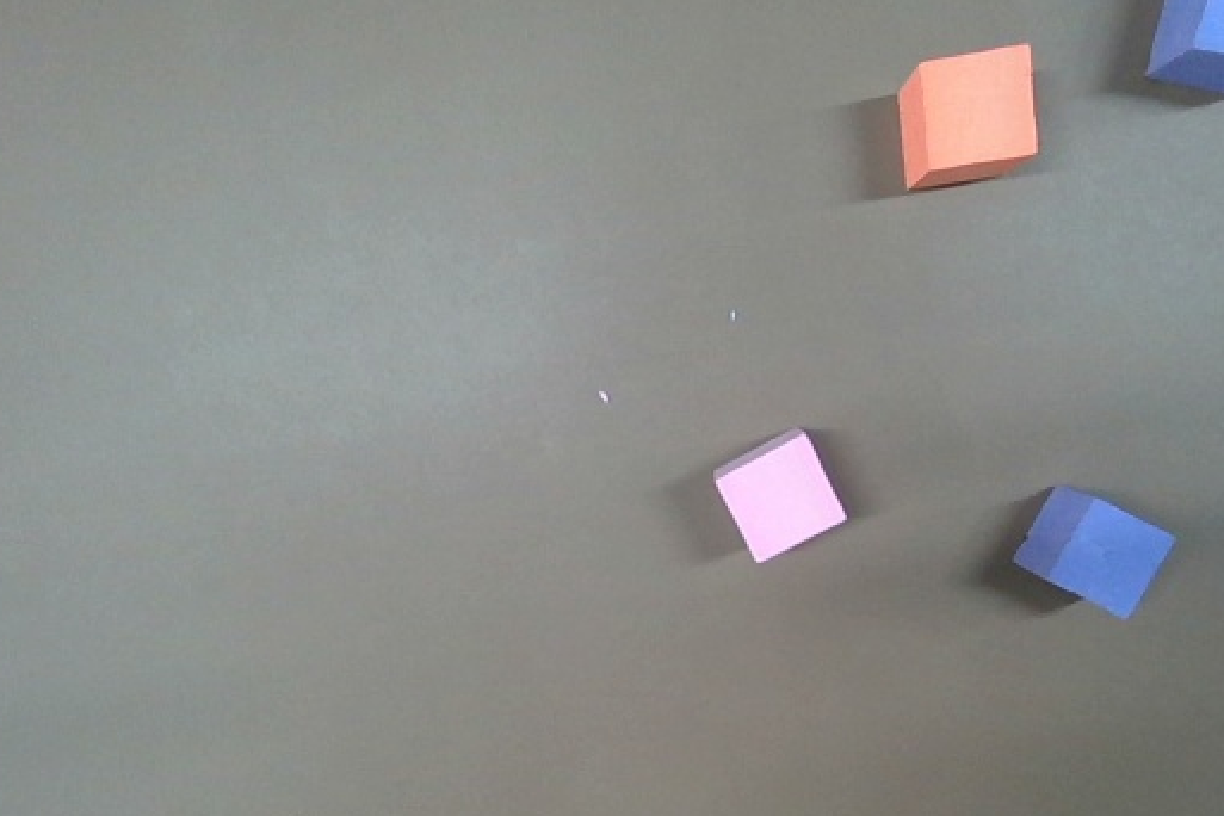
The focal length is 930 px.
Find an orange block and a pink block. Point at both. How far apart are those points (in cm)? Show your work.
Orange block: at (967, 106), depth ≈ 52.7 cm
Pink block: at (776, 487), depth ≈ 56.6 cm
Gap across the image ≈ 24.1 cm
Depth gap = 56.6 - 52.7 = 3.9 cm
Total distance = √(gap across the image² + depth gap²) = √(24.1² + 3.9²) = 24.4 cm
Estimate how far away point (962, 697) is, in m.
0.65
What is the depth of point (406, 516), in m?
0.64
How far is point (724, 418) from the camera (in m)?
0.62
